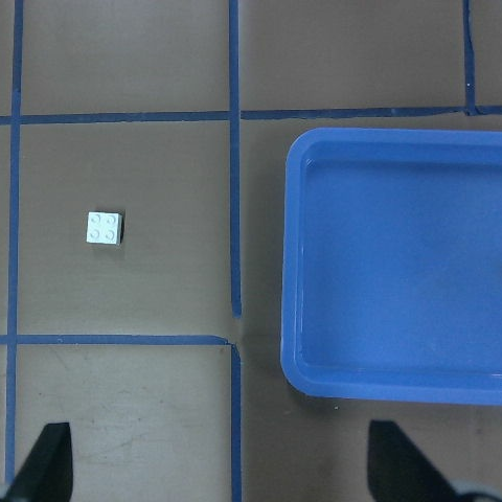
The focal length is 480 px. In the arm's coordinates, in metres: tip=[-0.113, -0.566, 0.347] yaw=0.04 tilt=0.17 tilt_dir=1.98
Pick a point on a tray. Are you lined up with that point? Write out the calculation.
Tray: pixel (398, 277)
Where the gripper would land: (218, 324)
Gap right in the image ≈ 0.188 m
Gap up in the image ≈ 0.048 m
Image right, in the arm's axes = (cos(yaw), sin(yaw)) = (cos(0.04), sin(0.04)) = (0.999, 0.040)
Image up, in the arm's axes = (-sin(yaw), cos(yaw)) = (-0.040, 0.999)
Move = gap right * image right + gap up * image up = 0.188 * (0.999, 0.040) + 0.048 * (-0.040, 0.999) = (0.186, 0.055) m
Target = tip + move = (-0.113, -0.566) + (0.186, 0.055) = (0.073, -0.511) m
Distance to move = sqrt(0.186^2 + 0.055^2) = 0.194 m
Lined up (within 0.02 m)? 0.194 >= 0.02, so no
